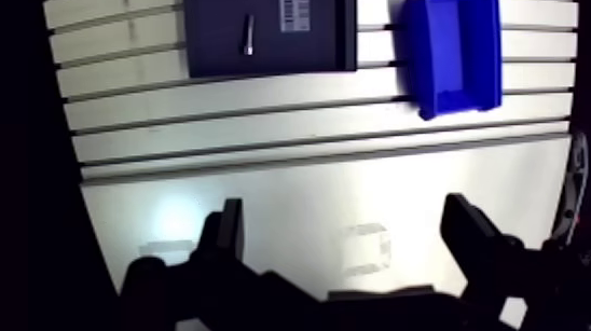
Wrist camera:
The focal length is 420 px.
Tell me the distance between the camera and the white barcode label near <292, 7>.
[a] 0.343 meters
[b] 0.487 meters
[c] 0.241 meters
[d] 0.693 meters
[b] 0.487 meters

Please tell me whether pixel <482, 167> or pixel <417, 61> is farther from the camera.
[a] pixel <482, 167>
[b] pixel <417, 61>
[a] pixel <482, 167>

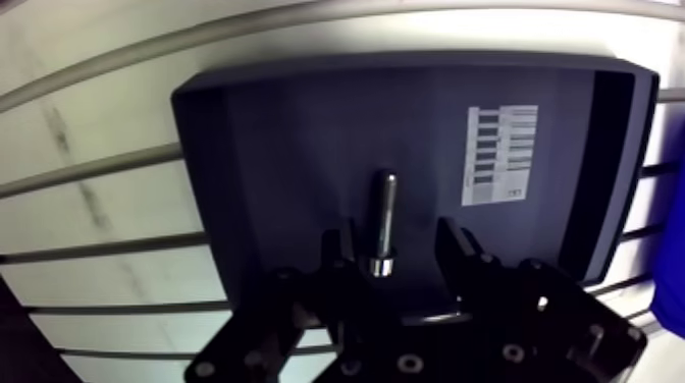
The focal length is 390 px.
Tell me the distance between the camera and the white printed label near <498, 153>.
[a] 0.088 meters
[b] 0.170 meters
[b] 0.170 meters

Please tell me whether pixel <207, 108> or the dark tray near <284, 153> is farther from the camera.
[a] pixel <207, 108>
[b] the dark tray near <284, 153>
[b] the dark tray near <284, 153>

